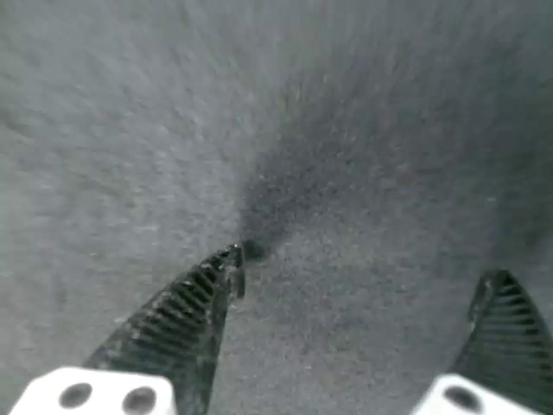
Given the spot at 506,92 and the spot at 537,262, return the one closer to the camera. The spot at 506,92 is closer.
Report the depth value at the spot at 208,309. It's roughly 10.0 cm from the lens.
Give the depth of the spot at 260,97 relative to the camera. It's roughly 10.0 cm from the lens.
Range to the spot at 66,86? Approximately 10.1 cm.
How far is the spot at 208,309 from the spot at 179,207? Straight line: 3.4 cm.
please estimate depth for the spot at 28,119 Depth: 10.7 cm.
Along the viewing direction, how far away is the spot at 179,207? It's roughly 11.9 cm from the lens.
